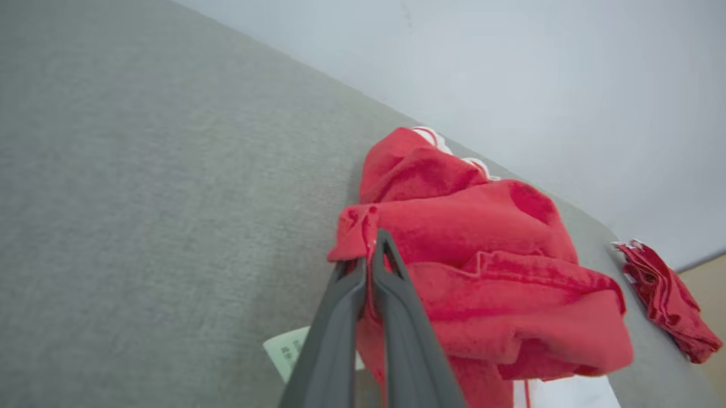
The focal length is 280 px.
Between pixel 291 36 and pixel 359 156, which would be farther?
pixel 291 36

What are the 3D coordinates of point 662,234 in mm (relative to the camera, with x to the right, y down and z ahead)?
(1063, 143, 938)

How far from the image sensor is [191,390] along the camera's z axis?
111 millimetres

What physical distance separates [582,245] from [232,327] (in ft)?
1.40

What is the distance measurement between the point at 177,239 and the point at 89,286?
0.126 ft

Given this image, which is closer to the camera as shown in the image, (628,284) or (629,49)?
(628,284)

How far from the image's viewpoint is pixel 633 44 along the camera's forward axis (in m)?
0.51

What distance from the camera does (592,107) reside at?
1.981ft

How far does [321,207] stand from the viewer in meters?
0.20

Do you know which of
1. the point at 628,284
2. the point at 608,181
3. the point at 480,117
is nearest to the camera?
the point at 628,284

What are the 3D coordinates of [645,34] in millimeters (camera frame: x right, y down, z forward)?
(535, -300, 496)

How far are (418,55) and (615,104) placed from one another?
46.3 centimetres

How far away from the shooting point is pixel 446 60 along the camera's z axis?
538 millimetres

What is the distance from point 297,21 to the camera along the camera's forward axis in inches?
19.35

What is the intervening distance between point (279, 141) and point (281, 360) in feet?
0.51

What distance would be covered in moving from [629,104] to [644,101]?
33 millimetres

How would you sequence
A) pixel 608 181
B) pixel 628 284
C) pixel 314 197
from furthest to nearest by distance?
pixel 608 181
pixel 628 284
pixel 314 197

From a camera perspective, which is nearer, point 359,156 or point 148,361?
point 148,361

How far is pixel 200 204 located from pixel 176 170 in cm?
2.8

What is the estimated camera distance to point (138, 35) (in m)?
0.24

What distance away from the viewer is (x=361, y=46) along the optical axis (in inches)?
20.50

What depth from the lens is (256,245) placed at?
0.16m

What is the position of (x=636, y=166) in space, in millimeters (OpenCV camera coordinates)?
(742, -73, 726)
